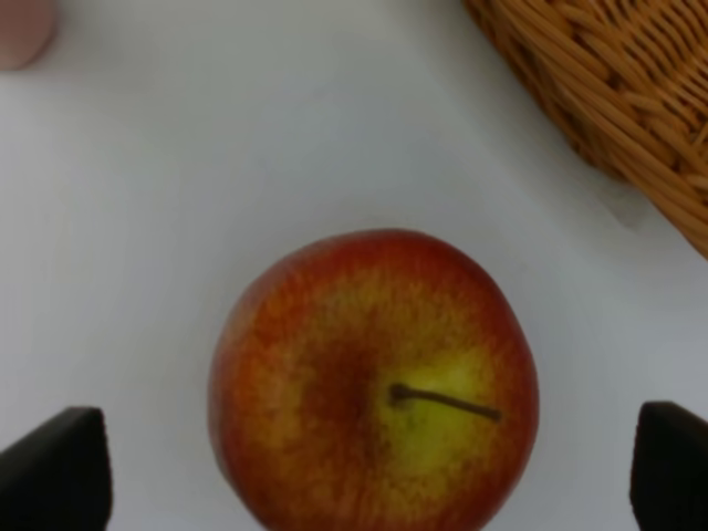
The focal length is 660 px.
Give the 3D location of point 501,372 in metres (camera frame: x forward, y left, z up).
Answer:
(0.147, -0.033, -0.022)

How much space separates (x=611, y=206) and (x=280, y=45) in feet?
0.41

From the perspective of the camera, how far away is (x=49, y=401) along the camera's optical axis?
7.27 inches

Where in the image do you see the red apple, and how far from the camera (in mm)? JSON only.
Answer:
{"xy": [370, 387], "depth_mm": 141}

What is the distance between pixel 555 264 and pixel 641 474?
11.9 cm

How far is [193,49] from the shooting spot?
197 mm

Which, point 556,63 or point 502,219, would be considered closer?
point 556,63

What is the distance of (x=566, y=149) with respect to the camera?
0.757ft

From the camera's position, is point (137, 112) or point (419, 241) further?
point (137, 112)

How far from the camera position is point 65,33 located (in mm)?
188

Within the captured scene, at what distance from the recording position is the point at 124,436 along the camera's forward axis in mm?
189

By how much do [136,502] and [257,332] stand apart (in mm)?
84

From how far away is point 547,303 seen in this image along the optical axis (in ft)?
0.75

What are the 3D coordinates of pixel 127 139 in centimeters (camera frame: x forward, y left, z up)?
(19.2, 6.4, 3.7)

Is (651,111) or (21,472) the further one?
(651,111)

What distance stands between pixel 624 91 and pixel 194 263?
124mm

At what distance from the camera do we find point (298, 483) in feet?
0.44

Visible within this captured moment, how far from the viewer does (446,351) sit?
0.475ft
